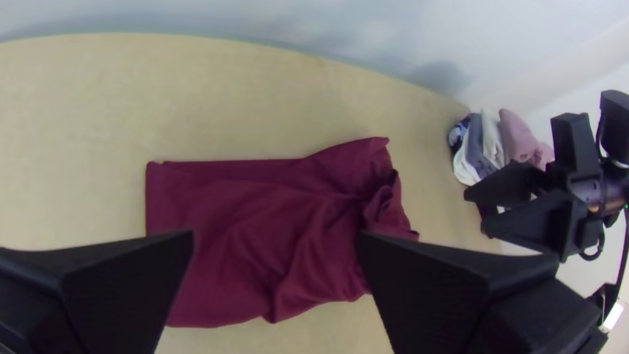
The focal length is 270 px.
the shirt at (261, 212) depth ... 263 mm
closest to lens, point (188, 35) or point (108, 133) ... point (108, 133)
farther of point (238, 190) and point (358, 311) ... point (358, 311)
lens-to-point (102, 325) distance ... 43 mm
